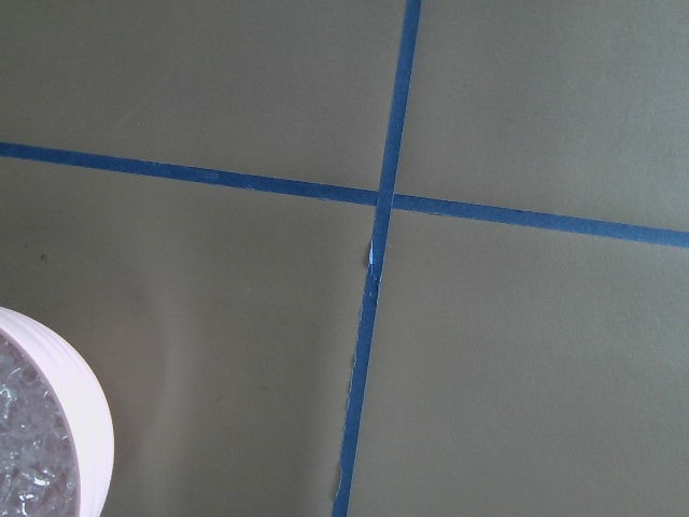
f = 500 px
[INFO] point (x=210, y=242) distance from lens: 34.6 cm.
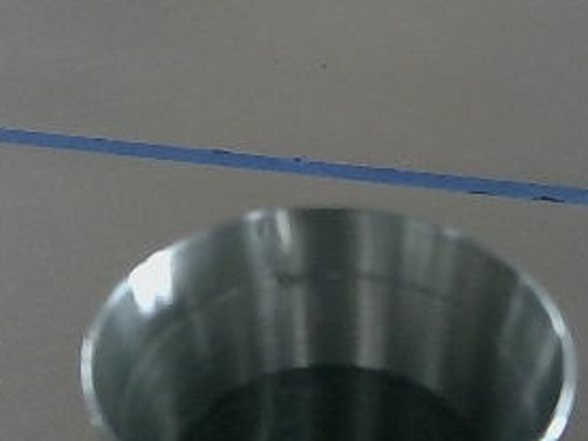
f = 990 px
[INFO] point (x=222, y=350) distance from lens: 12.0 cm.
